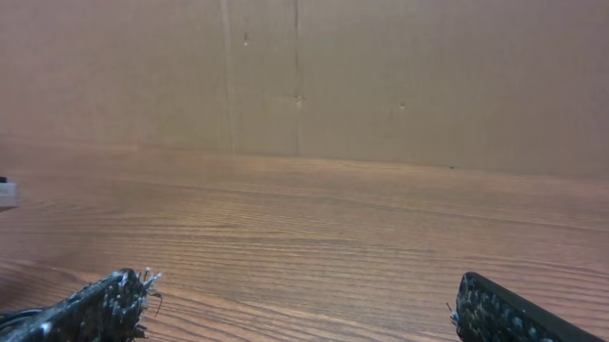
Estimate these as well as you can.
<question>What's the camera depth reading for the surface at [455, 276]?</question>
<answer>Its depth is about 34.5 cm.</answer>
<question>Camera distance of the surface at [177, 134]?</question>
<answer>Roughly 70.4 cm.</answer>
<question>the depth at the surface at [452, 41]?</question>
<answer>The surface at [452, 41] sits about 51.5 cm away.</answer>
<question>The surface at [568, 68] — depth?</question>
<answer>I'd say 49.3 cm.</answer>
<question>So how far is the surface at [455, 276] from the surface at [70, 316]?</question>
<answer>My estimate is 36.1 cm.</answer>
